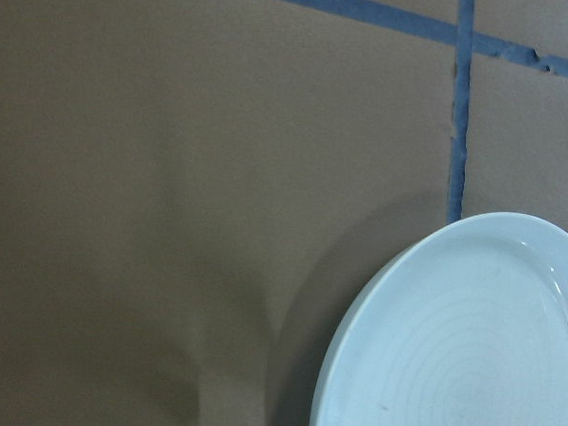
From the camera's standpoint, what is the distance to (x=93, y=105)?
5.76 inches

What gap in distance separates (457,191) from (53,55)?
0.175m

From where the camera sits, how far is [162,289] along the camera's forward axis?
0.156 metres

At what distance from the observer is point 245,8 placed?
167mm

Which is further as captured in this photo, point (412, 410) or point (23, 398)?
point (412, 410)

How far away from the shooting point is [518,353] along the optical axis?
221 millimetres

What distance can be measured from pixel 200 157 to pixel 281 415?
10.6 cm

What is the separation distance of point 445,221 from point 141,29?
0.151 metres

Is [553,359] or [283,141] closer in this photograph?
[283,141]

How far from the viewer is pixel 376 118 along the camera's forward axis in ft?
0.625

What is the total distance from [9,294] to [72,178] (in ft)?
0.135

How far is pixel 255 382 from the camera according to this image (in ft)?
0.556

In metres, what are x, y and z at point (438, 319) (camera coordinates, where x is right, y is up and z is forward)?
(0.071, -0.049, 0.201)

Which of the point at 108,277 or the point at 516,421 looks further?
the point at 516,421

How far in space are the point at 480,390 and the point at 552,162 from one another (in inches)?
4.93

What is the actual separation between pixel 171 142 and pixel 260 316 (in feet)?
0.241

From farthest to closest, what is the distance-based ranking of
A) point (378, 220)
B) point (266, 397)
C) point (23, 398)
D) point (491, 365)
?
point (491, 365)
point (378, 220)
point (266, 397)
point (23, 398)

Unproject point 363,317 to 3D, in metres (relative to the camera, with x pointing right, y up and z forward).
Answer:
(0.033, -0.043, 0.178)

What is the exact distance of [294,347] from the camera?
0.577ft

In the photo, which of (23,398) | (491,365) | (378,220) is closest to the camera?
(23,398)

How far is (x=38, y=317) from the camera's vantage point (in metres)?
0.140

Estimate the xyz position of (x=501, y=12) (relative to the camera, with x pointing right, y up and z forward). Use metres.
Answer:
(0.108, 0.099, 0.219)

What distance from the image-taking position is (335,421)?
179 mm
